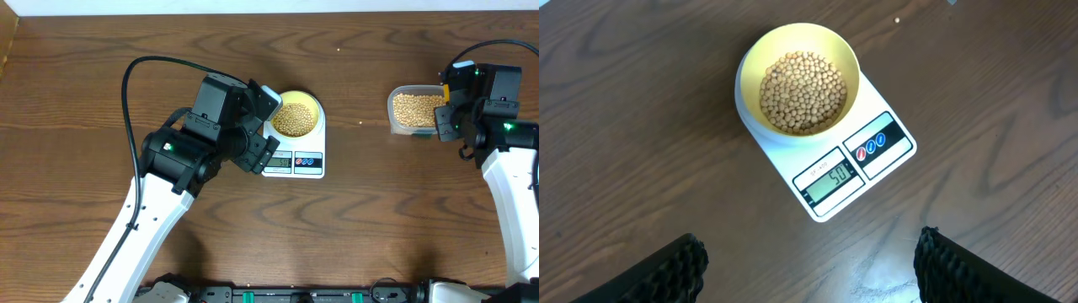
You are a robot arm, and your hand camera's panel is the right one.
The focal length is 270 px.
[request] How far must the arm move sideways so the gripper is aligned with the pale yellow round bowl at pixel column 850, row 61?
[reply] From here, 4.1 centimetres right.
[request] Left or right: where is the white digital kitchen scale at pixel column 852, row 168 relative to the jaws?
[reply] Right.
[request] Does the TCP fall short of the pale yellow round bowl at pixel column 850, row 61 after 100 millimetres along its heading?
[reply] yep
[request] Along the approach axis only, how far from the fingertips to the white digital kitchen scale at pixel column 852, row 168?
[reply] Something like 20.7 centimetres.
